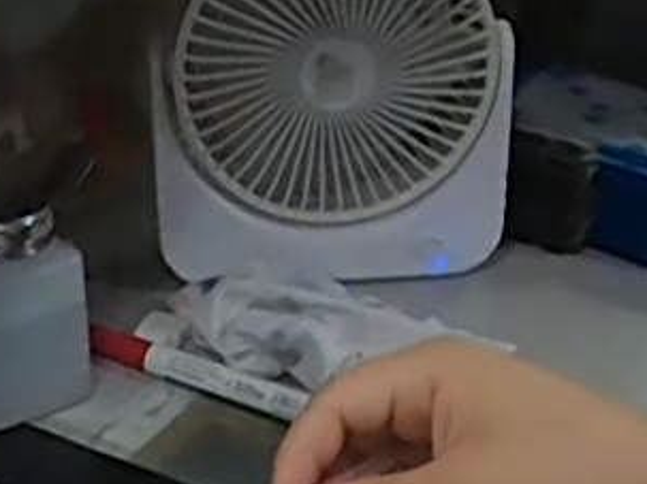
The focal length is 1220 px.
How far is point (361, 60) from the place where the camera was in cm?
63.5

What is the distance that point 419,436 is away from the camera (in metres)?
0.396

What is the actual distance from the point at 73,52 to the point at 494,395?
0.511 meters

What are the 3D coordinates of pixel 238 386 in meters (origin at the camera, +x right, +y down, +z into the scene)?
(-0.041, 0.069, 0.578)

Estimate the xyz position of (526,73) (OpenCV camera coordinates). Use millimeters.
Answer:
(135, -112, 823)

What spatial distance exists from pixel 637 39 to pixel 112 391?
19.24 inches

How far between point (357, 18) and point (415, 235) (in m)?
0.133

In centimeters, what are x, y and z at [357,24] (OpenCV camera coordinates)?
(1.7, -11.0, 62.5)

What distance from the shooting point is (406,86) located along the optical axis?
653 millimetres

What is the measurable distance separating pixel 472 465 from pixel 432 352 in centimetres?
4.7

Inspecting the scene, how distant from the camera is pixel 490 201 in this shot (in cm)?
70.1

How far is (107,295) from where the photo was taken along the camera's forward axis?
0.693 m

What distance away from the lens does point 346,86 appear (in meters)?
0.641

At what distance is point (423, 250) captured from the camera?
27.41 inches

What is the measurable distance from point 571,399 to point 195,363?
0.254 meters

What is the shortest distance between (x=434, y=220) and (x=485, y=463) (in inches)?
13.35

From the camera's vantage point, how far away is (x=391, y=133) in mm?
661

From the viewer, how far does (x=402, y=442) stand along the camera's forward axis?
0.399m
